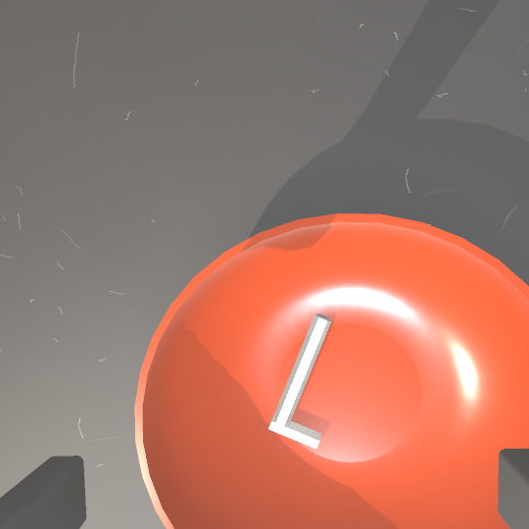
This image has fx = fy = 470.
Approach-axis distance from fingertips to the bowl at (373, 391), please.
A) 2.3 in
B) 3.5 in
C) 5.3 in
B) 3.5 in
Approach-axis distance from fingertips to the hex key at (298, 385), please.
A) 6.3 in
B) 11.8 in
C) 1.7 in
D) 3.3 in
D) 3.3 in
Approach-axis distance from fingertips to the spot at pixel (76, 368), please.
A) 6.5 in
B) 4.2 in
B) 4.2 in
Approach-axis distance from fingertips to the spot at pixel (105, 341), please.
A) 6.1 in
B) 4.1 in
B) 4.1 in
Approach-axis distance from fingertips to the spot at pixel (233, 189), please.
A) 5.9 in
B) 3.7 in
B) 3.7 in
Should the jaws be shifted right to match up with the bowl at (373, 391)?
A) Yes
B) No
A) Yes
